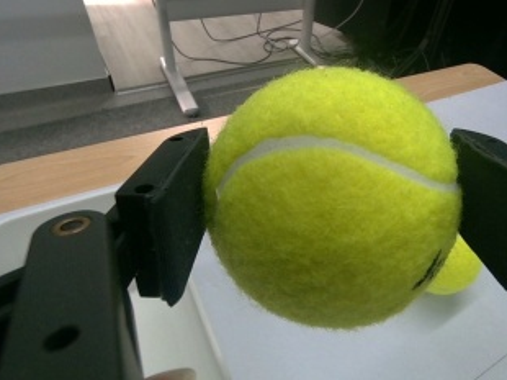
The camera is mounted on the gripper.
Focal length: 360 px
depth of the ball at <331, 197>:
3 inches
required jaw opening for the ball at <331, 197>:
3 inches
